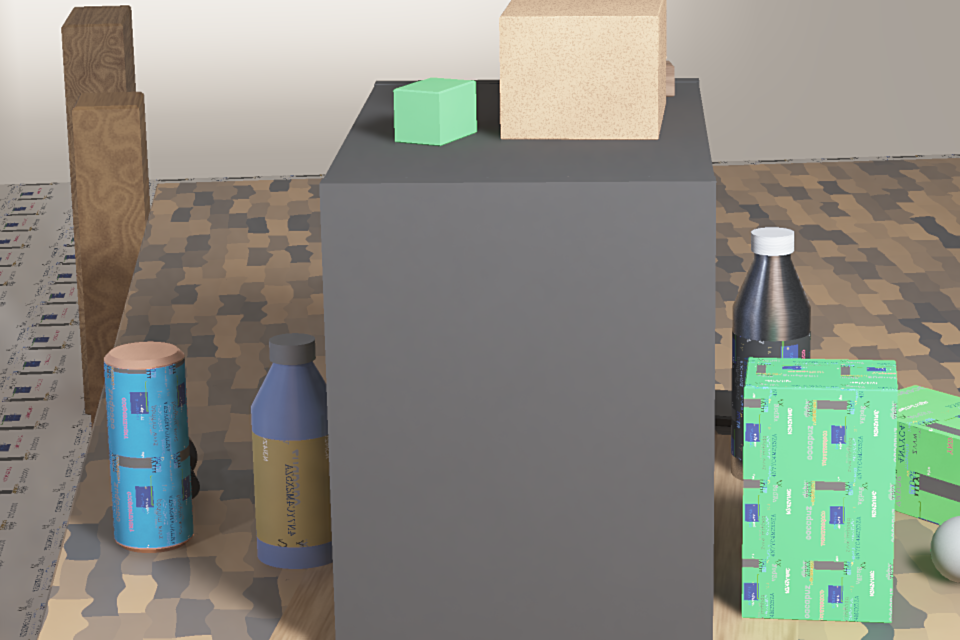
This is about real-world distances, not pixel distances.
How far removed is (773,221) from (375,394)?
3.901 feet

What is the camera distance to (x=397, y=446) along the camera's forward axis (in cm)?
146.0

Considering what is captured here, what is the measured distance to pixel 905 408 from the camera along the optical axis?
1.73 metres

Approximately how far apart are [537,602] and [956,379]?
25.91 inches

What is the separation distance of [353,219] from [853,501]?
0.35 meters

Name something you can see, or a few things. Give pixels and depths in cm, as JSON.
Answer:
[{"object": "can", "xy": [149, 446], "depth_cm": 165.0}, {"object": "block", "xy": [435, 111], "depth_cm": 151.5}]

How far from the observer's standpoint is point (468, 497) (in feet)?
4.81

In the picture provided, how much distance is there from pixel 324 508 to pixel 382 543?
0.17 metres

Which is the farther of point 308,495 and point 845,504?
point 308,495

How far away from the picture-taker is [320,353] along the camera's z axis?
213.2 cm

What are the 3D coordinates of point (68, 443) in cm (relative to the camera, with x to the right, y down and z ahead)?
(-68.6, 20.6, 417.8)

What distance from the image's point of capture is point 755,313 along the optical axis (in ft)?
5.76

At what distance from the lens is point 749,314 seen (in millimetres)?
1757

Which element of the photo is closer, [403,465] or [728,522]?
[403,465]

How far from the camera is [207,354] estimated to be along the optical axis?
213.6cm

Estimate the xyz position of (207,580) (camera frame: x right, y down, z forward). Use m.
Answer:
(-0.176, 0.169, 1.623)

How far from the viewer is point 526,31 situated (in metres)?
1.52

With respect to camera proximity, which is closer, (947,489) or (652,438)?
(652,438)
